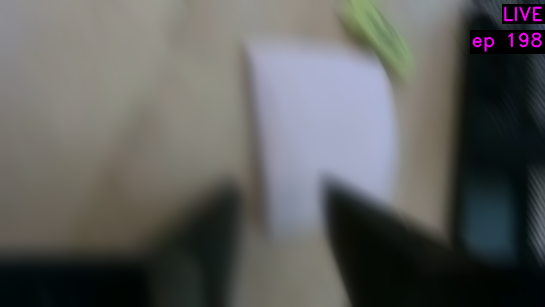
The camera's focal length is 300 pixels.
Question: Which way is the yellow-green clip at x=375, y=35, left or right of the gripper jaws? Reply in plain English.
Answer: In this image, the yellow-green clip at x=375, y=35 sits on the gripper's right.

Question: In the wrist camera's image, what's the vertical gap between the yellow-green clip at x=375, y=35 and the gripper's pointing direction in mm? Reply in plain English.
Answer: In the wrist camera image, the vertical offset of the yellow-green clip at x=375, y=35 from the gripper's pointing line is 54 millimetres up.

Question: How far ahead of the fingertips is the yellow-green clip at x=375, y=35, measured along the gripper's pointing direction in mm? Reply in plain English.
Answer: Only counting the approach direction, the yellow-green clip at x=375, y=35 is forward of the fingertip plane by 66 millimetres.

